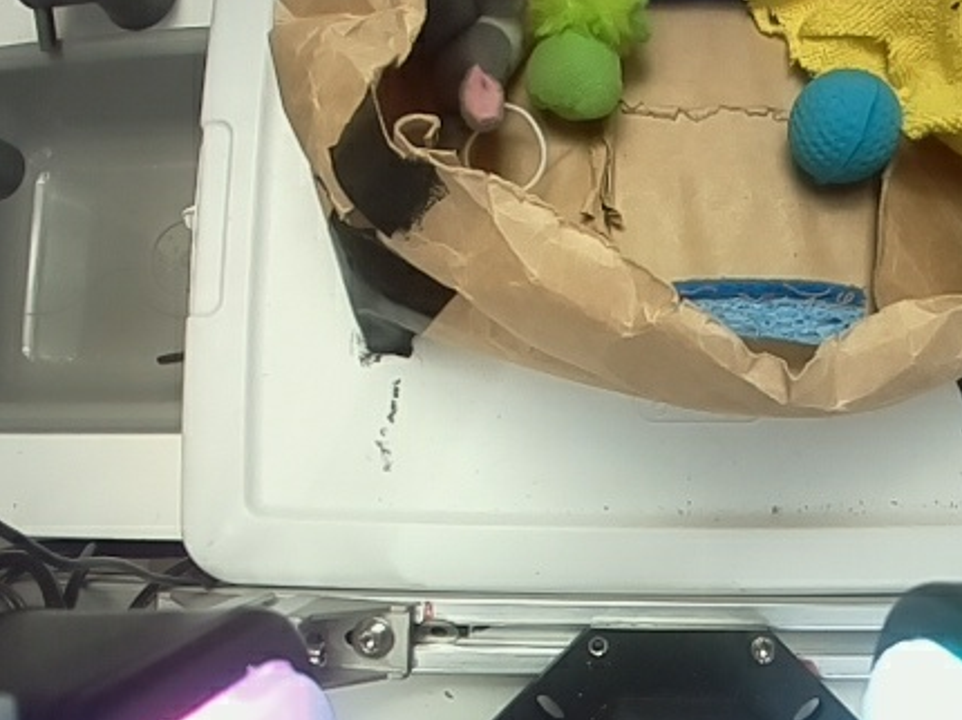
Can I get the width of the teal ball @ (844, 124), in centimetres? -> Something like 3.8 cm.
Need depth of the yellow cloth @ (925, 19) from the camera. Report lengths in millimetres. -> It's roughly 263 mm from the lens.
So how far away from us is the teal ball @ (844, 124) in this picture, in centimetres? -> Its depth is about 25.2 cm.
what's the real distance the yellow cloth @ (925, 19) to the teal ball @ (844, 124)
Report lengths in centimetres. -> About 5.9 cm.
